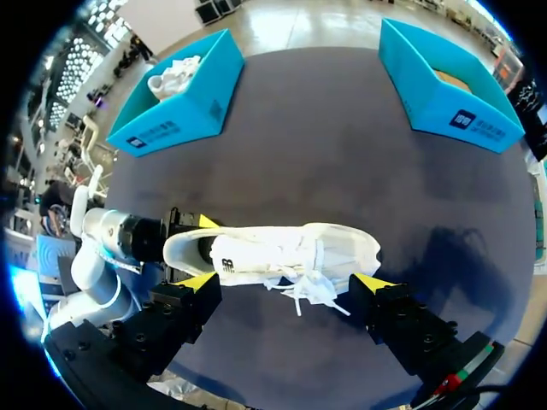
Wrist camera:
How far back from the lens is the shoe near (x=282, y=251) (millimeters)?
That's 194 mm.
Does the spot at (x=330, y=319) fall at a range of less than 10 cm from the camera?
no
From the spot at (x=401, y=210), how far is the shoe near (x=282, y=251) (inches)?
Just about 8.2 in.
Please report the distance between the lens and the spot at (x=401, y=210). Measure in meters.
Roughly 0.254 m.
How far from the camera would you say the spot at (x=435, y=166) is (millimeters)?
250 mm from the camera.
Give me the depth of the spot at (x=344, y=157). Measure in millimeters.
That's 290 mm.
